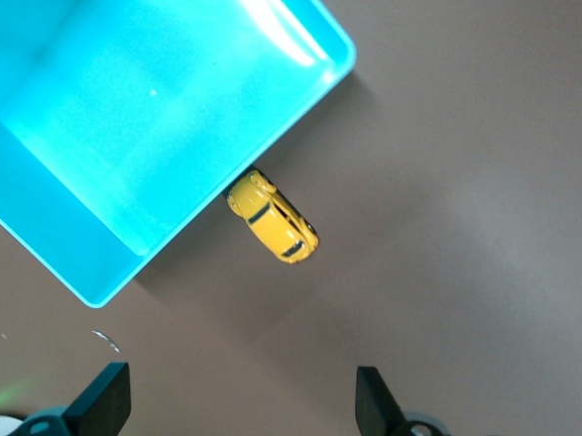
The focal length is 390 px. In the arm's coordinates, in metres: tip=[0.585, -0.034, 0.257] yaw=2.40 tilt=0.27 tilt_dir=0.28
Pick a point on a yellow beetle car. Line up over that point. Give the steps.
Yellow beetle car: at (255, 198)
Where the gripper would land: (290, 231)
Offset right in the picture ≈ -0.035 m
Offset up in the picture ≈ 0.032 m
Picture right, in the arm's axes = (cos(yaw), sin(yaw)) = (cos(2.40), sin(2.40)) = (-0.737, 0.675)
Picture up, in the arm's axes = (-sin(yaw), cos(yaw)) = (-0.675, -0.737)
Move = offset right × picture right + offset up × picture up = -0.035 × (-0.737, 0.675) + 0.032 × (-0.675, -0.737) = (0.004, -0.047) m
Goal = tip + move = (0.585, -0.034) + (0.004, -0.047) = (0.589, -0.081) m
Length of the move = √(0.004² + (-0.047)²) = 0.047 m
Lined up before the move (within 0.02 m)? 0.047 ≥ 0.02, so no
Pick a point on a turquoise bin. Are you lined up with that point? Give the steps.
Turquoise bin: at (104, 116)
Where the gripper would land: (290, 231)
Offset right in the picture ≈ -0.195 m
Offset up in the picture ≈ 0.115 m
Picture right, in the arm's axes = (cos(yaw), sin(yaw)) = (cos(2.40), sin(2.40)) = (-0.737, 0.675)
Picture up, in the arm's axes = (-sin(yaw), cos(yaw)) = (-0.675, -0.737)
Move = offset right × picture right + offset up × picture up = -0.195 × (-0.737, 0.675) + 0.115 × (-0.675, -0.737) = (0.066, -0.216) m
Goal = tip + move = (0.585, -0.034) + (0.066, -0.216) = (0.651, -0.250) m
Length of the move = √(0.066² + (-0.216)²) = 0.226 m
Lined up (within 0.02 m)? 0.226 ≥ 0.02, so no
